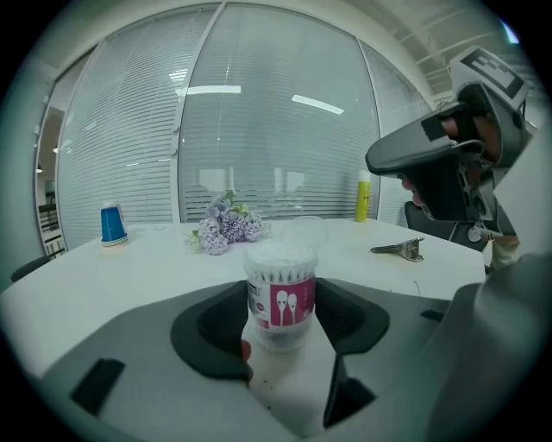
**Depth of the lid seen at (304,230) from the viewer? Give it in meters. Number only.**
0.399

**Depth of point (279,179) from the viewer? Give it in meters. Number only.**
0.526

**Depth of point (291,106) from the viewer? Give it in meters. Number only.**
0.467

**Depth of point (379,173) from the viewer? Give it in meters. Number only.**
0.104

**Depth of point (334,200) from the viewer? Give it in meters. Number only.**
0.604

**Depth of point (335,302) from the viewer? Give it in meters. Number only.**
0.062

